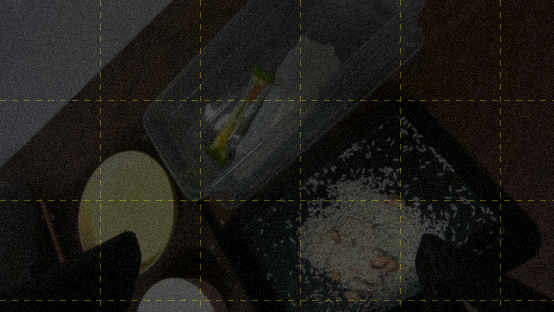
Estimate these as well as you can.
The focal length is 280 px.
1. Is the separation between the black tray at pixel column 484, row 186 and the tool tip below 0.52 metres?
yes
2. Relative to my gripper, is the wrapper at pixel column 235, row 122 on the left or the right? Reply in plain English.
Hmm, left.
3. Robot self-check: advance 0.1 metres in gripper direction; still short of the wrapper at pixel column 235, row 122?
yes
